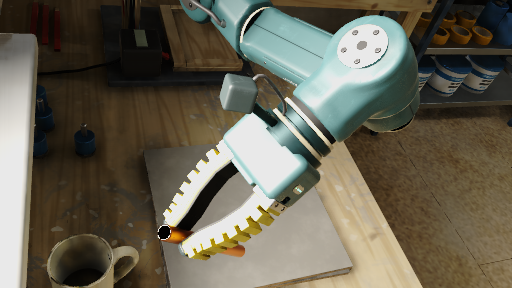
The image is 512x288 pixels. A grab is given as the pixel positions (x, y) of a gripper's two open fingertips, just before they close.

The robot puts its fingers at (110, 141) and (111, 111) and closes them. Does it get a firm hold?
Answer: No

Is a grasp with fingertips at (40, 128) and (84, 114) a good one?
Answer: No

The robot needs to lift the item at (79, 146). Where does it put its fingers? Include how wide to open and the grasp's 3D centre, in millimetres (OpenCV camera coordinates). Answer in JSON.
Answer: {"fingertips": [[67, 138], [101, 136]], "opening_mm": 56, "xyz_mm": [-301, -11, 786]}

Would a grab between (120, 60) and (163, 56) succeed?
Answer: Yes

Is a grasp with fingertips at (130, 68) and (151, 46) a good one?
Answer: No

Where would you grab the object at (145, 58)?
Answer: [[119, 59], [162, 54]]

